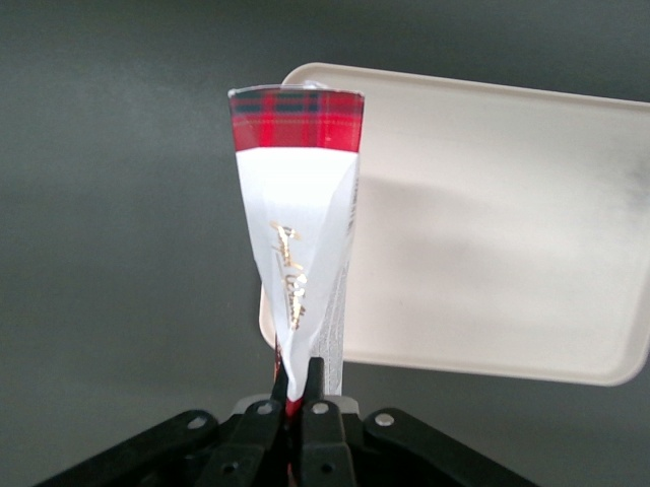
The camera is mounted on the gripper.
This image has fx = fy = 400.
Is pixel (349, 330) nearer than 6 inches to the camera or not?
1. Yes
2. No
2. No
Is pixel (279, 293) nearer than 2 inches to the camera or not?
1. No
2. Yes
1. No
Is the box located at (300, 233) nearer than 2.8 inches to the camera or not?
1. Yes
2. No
2. No
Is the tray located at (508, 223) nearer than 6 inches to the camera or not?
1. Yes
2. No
2. No
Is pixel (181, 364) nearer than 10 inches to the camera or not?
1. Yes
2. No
2. No
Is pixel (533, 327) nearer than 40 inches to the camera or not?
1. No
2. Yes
2. Yes
